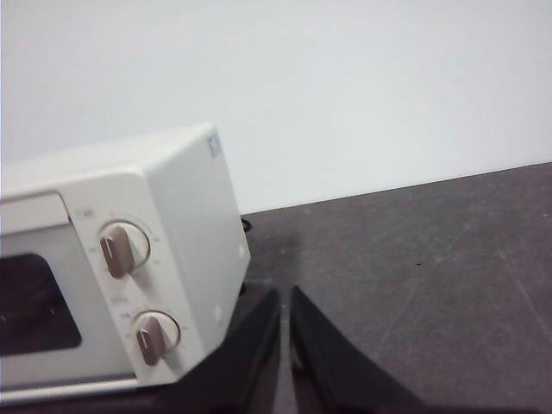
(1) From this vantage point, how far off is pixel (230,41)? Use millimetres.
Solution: 661 millimetres.
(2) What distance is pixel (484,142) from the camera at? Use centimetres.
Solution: 69.7 centimetres.
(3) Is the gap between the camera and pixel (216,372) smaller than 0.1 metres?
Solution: Yes.
